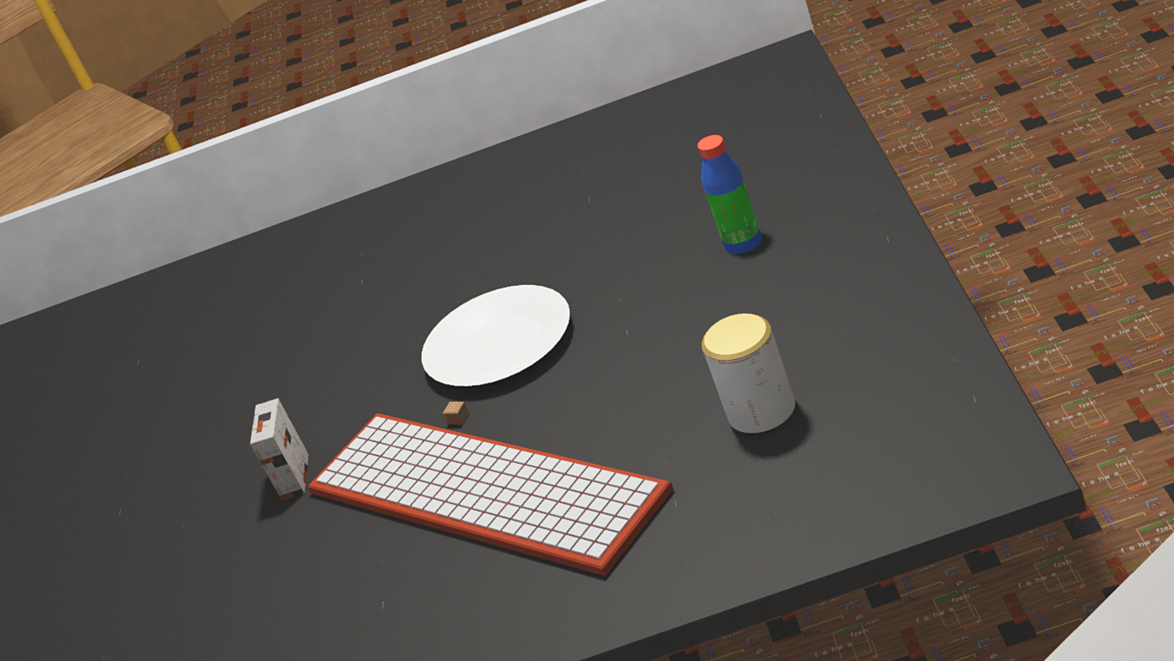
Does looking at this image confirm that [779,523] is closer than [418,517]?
Yes

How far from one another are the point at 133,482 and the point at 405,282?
0.44 meters

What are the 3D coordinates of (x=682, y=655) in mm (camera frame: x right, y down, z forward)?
(146, 500, 2802)

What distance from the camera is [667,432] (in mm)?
1974

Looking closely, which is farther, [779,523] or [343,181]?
[343,181]

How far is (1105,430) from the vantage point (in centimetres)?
289.2

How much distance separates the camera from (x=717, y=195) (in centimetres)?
215.4

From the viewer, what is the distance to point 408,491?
2014 millimetres

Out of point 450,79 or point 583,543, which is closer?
point 583,543

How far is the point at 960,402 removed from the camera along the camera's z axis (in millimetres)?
1861

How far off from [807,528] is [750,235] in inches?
19.92

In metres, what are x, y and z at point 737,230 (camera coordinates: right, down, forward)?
(0.180, -0.120, 2.180)

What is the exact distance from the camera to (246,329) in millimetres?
2432

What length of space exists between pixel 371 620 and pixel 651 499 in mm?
316

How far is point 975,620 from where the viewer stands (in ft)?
8.76

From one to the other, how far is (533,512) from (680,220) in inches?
21.09

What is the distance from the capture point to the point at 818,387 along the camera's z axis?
6.408 ft
